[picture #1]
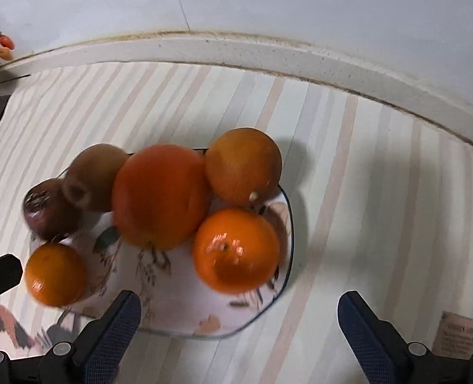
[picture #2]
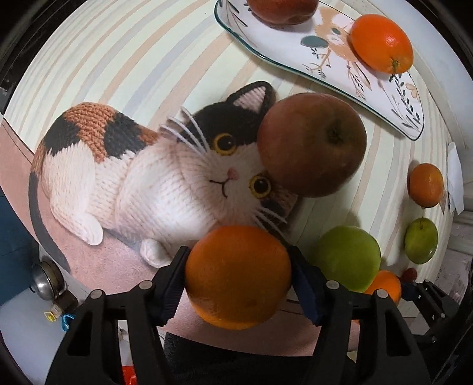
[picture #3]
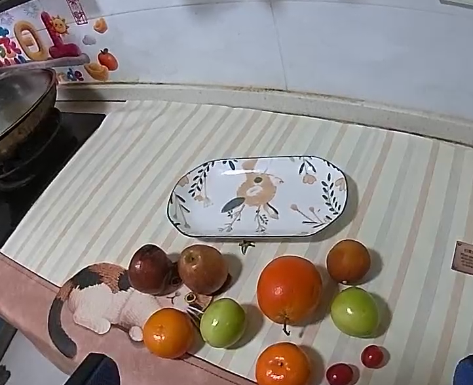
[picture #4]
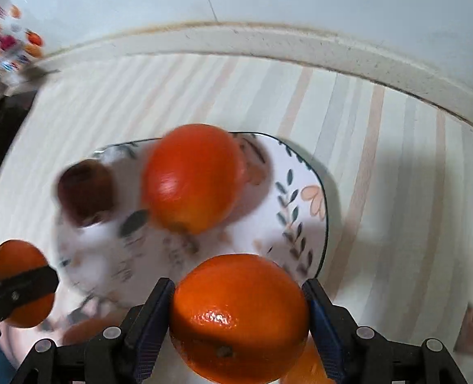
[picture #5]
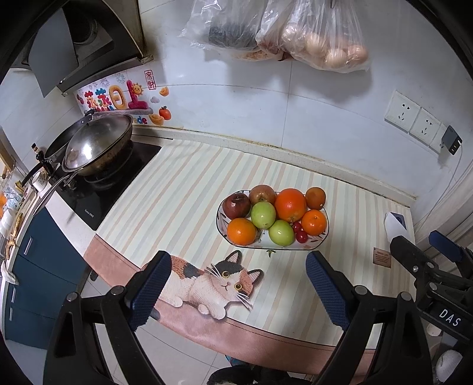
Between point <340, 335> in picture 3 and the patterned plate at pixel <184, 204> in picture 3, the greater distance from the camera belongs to the patterned plate at pixel <184, 204> in picture 3.
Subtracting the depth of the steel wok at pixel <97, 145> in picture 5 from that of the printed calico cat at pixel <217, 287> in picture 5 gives -6.2 centimeters.
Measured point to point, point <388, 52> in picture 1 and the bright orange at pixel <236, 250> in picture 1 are 24.1 centimeters apart.
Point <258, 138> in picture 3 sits 73.1 centimeters from the camera.
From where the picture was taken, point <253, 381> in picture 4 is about 7.7 centimeters away.
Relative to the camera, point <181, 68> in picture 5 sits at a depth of 41.9 centimeters.
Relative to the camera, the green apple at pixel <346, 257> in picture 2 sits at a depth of 9.2 centimeters.
